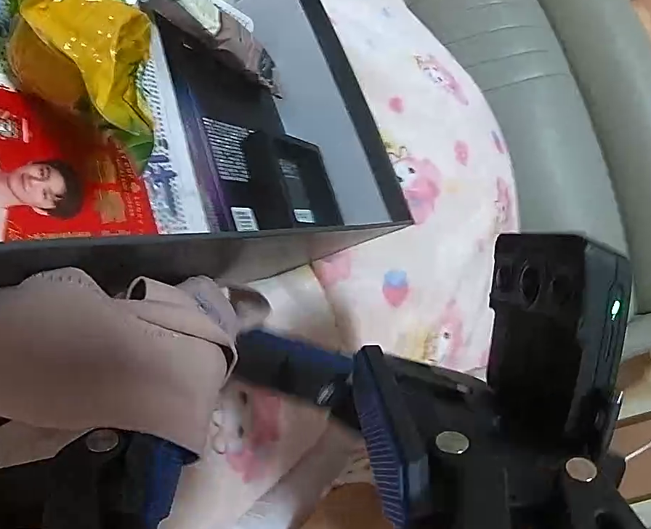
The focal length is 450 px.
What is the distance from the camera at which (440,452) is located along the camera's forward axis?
0.269 feet

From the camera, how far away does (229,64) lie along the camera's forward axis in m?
0.28

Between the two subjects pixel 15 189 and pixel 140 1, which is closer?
pixel 15 189

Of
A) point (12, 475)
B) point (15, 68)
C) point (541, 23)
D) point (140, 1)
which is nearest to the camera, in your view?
point (12, 475)

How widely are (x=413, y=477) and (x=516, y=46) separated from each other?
83.2 cm

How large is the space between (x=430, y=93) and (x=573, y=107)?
390mm

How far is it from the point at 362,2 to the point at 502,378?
508 mm

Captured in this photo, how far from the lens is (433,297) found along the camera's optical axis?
441 mm

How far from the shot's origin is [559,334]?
0.517 ft

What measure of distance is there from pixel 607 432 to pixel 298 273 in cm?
24.9

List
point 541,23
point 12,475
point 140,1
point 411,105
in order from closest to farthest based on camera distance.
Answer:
point 12,475
point 140,1
point 411,105
point 541,23

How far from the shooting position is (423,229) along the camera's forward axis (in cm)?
44.2

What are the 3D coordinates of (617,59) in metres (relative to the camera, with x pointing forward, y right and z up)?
(0.645, 0.562, 0.368)

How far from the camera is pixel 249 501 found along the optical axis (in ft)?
0.82

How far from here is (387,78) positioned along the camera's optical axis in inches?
18.44

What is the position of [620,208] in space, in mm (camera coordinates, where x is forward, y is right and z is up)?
(709, 563, 98)

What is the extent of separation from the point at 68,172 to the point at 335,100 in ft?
0.68

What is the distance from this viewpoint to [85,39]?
0.408 ft

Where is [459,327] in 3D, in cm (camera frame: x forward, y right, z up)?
(46.9, 14.6, -6.8)

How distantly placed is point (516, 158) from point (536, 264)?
0.64 meters

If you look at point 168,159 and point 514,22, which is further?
point 514,22

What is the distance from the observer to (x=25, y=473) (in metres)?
0.07
